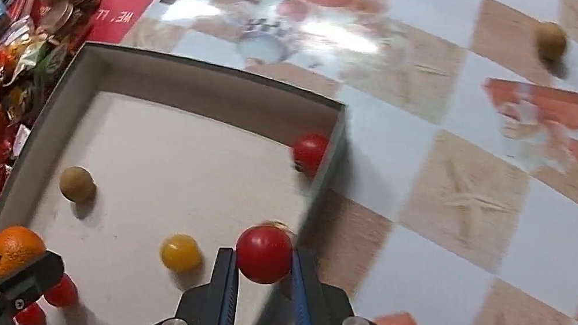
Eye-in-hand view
Can the hand, opened 3.7 cm, get around the red tomato? True or false?
Answer:
true
For the checkered tablecloth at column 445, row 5 and the red tomato, whose distance to the camera is larger?
Answer:
The checkered tablecloth is more distant.
